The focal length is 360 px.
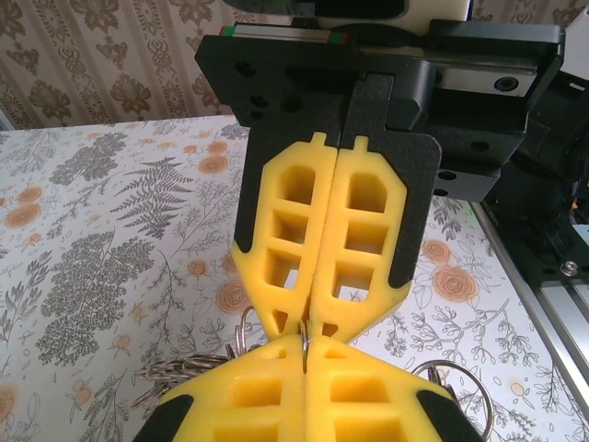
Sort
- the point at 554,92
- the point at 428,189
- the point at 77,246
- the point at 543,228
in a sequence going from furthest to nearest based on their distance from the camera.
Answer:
the point at 77,246 → the point at 543,228 → the point at 554,92 → the point at 428,189

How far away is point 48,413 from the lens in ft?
0.890

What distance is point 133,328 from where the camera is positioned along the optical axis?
31.9 centimetres

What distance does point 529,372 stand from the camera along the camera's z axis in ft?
0.891

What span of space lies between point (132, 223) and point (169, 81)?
0.977ft

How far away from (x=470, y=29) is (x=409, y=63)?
19 mm

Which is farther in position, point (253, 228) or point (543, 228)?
point (543, 228)

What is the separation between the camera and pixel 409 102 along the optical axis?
0.093 meters

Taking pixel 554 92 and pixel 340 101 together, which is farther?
pixel 554 92

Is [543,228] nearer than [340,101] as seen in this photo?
No

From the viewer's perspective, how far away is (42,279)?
1.193 feet

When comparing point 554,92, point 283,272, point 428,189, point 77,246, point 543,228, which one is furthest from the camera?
point 77,246

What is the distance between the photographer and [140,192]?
453 millimetres

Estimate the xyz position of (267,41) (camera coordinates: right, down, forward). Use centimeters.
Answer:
(-0.9, -5.4, 10.7)

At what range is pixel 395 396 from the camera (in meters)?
0.062

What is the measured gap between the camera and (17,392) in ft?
0.932

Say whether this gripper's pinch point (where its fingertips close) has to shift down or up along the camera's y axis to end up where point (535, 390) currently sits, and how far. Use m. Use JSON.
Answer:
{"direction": "down", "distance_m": 0.091}

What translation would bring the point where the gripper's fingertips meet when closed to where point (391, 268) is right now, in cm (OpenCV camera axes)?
(2.3, -2.2, 0.1)

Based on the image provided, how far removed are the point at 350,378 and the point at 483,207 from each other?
385 millimetres

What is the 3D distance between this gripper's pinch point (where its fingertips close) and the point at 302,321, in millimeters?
9

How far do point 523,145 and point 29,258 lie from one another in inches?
19.92

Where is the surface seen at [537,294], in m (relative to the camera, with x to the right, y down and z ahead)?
(0.216, 0.065, 0.320)

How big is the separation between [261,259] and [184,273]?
278 millimetres

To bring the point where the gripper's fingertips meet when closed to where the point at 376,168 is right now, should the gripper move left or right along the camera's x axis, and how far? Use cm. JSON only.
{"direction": "right", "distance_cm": 1.9}

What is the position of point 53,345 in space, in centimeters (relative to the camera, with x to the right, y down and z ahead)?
(-21.4, 10.9, 31.1)

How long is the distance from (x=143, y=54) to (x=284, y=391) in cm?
63.0

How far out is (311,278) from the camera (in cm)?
10.0
